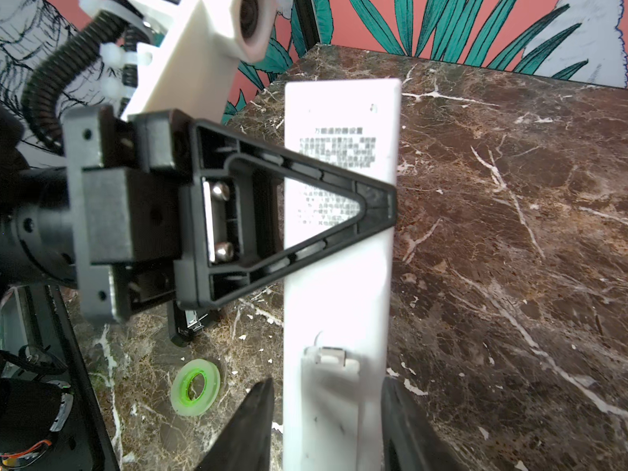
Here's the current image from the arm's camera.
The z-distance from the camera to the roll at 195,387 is 11.5 inches.
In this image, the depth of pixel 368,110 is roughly 4.2 inches.
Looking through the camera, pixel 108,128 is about 3.3 inches away.
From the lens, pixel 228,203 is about 4.2 inches away.
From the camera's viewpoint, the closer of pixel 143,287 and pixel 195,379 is pixel 143,287.
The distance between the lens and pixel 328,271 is 4.5 inches.
